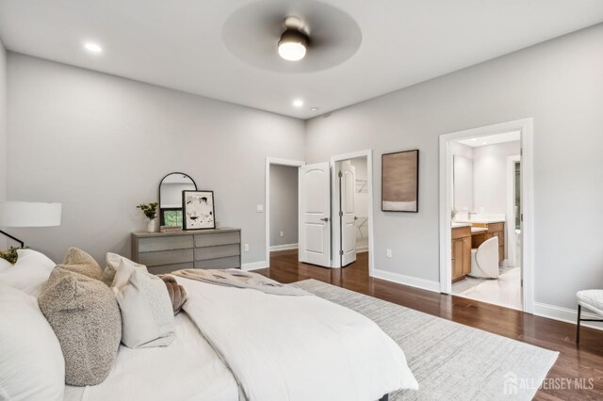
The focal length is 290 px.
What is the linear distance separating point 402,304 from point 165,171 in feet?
12.3

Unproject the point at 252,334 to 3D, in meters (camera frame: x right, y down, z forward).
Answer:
(-0.23, 0.64, 1.40)

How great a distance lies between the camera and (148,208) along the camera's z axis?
4.07 metres

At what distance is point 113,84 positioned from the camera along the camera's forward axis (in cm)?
392

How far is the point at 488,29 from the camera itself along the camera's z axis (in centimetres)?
286

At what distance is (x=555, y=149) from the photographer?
303 cm

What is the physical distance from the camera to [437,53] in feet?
10.9

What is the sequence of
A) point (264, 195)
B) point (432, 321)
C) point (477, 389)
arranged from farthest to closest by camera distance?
point (264, 195), point (432, 321), point (477, 389)

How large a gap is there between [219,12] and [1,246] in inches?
129

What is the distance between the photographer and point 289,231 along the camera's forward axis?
780 centimetres

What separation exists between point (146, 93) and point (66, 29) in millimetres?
1316

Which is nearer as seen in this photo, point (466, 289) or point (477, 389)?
point (477, 389)

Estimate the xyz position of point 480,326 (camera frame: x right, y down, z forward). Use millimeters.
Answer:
(1746, 1230, 2861)

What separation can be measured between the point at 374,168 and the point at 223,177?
2512 millimetres

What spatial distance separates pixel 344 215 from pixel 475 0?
369 cm

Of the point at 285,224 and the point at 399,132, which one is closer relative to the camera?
the point at 399,132

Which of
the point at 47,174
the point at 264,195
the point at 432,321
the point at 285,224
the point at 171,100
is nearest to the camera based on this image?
the point at 432,321

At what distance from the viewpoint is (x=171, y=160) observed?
4410 millimetres

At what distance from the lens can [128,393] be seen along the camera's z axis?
1.04m

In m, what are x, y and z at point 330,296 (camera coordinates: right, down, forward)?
(0.37, 1.23, 3.78)

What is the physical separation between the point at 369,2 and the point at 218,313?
8.80 feet

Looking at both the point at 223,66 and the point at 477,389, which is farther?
the point at 223,66

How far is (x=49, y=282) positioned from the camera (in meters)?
1.43
